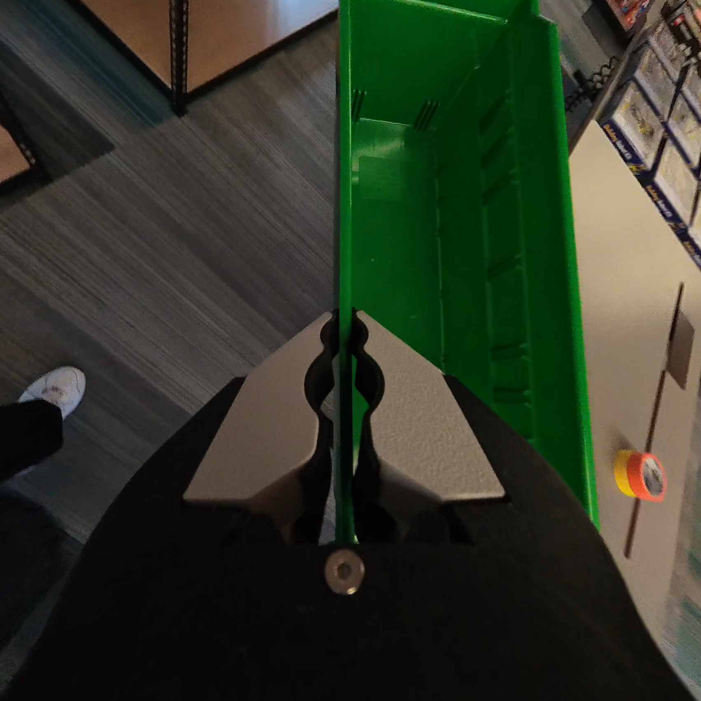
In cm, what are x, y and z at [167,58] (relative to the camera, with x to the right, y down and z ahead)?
(-63.9, -102.7, 112.7)

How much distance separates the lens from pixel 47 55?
3.444ft

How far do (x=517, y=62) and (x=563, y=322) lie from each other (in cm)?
14.8

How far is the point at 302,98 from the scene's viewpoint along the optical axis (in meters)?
1.461

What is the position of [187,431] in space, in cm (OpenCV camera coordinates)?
(-3.8, 1.9, 7.9)

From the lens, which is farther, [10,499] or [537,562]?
[10,499]

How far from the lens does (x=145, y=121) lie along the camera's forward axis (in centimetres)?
115.4

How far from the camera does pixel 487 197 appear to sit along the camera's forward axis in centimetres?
19.8

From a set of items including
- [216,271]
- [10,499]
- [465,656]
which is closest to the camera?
[465,656]

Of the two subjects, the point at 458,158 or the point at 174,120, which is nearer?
the point at 458,158

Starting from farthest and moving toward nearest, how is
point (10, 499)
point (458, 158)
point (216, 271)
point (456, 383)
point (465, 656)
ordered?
point (216, 271)
point (10, 499)
point (458, 158)
point (456, 383)
point (465, 656)

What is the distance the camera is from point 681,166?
1.230 m

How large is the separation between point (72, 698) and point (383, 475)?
0.052m

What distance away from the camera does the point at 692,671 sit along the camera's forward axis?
1988 millimetres

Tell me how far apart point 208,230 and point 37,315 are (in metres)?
0.562

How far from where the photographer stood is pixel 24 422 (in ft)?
2.082

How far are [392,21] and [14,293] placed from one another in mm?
1226

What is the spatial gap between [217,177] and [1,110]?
584mm

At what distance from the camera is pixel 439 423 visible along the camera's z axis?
8.1cm

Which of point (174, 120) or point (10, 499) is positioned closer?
point (10, 499)

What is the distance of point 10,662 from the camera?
828mm

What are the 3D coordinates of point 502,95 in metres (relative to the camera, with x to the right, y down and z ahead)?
(0.088, -0.147, 0.186)

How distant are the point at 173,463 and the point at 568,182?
192 millimetres
